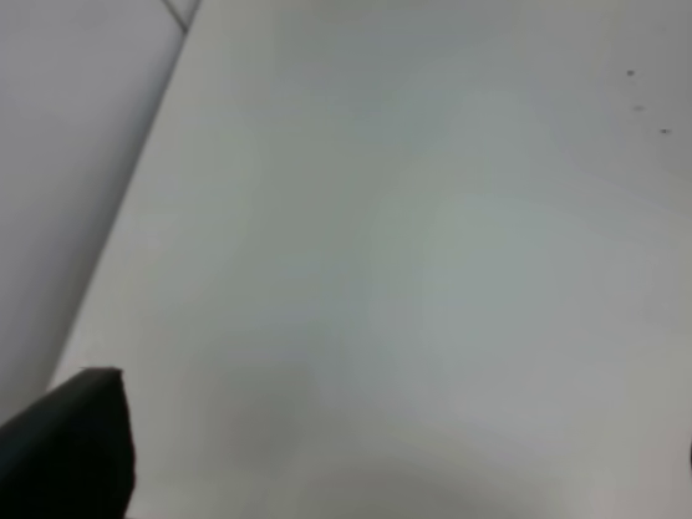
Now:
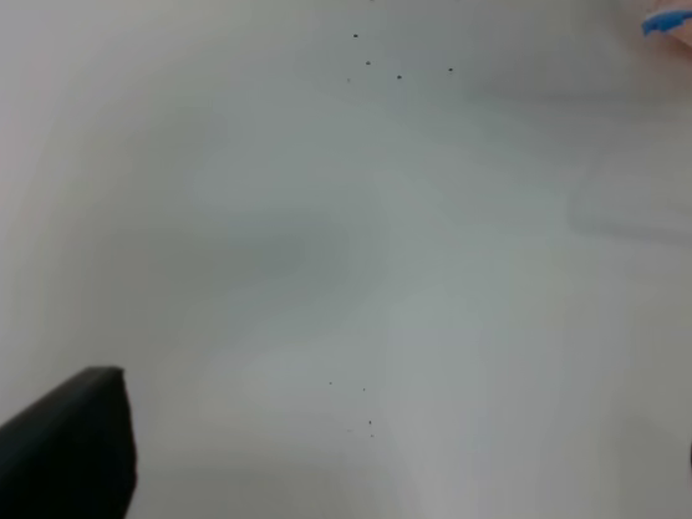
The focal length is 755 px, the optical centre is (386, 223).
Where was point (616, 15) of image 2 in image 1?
out of view
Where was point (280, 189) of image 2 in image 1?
[514, 237]
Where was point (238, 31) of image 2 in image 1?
[494, 41]
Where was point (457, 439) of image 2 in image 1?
out of view
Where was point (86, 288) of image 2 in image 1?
[331, 302]
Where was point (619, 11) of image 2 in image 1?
out of view
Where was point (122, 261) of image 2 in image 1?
[363, 282]
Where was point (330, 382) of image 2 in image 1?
[538, 456]
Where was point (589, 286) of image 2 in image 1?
out of view
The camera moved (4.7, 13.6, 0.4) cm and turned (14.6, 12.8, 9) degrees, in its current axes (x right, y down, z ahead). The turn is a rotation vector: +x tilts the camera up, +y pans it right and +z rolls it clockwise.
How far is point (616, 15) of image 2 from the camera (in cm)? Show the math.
Same point in image 1: out of view, so can't triangulate
Depth by eye ≈ 49.6 cm
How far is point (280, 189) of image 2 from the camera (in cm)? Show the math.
Same point in image 1: (514, 237)
Lens distortion: small
Corrected for the turn = (514, 237) rotated by (-14.6, -12.8, -9) degrees = (361, 426)
Parallax in y = 426 - 189 = 237 px
Pixels from centre = 426 - 223 = 203 px
Depth = (focal length × move down - pixels from centre × move ahead) / parallax = (755 × 13.6 - 203 × 0.4) / 237 = (10268 - 81.2) / 237 = 10186.8 / 237 = 43.0 cm
